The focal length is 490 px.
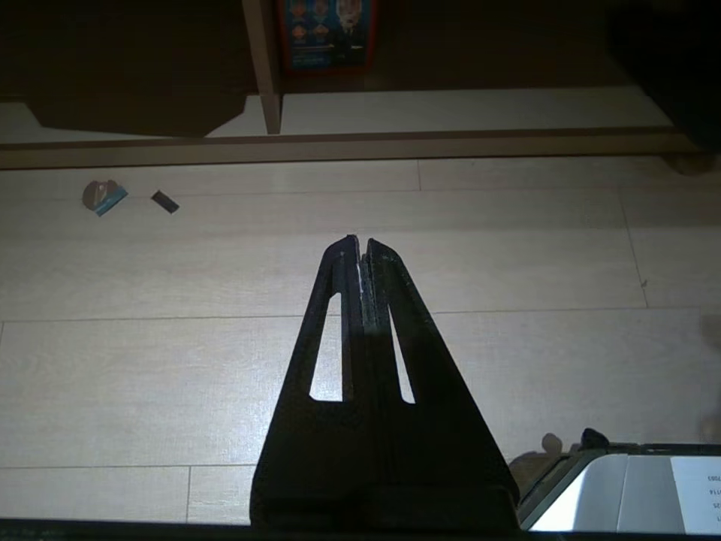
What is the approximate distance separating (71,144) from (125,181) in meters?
0.092

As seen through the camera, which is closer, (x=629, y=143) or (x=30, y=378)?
(x=30, y=378)

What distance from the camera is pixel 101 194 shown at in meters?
0.738

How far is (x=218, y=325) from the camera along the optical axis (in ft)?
2.241

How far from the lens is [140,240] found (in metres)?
0.720

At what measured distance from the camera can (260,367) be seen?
2.191 feet

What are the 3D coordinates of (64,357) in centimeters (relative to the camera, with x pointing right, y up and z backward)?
(-41.8, -12.3, -65.3)

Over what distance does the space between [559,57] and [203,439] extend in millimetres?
770

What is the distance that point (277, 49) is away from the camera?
693 mm

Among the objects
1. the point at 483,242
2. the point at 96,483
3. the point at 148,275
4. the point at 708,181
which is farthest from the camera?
the point at 708,181

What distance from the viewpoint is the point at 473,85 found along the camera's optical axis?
0.759 m

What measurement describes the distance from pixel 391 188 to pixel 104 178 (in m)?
0.458

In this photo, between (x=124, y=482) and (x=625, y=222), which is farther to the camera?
(x=625, y=222)

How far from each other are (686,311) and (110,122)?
88.6cm

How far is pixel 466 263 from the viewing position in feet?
2.438

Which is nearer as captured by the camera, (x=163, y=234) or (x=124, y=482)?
(x=124, y=482)

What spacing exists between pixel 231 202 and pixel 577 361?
1.816 feet

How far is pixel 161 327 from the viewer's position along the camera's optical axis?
0.676m

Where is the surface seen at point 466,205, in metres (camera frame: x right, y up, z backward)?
(0.161, 0.100, -0.775)

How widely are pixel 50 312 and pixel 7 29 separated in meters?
0.468

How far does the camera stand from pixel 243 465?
2.034 ft

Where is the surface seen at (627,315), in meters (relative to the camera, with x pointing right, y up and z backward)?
(0.380, -0.065, -0.734)

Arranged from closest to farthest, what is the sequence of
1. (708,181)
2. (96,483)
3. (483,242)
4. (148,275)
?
(96,483) < (148,275) < (483,242) < (708,181)
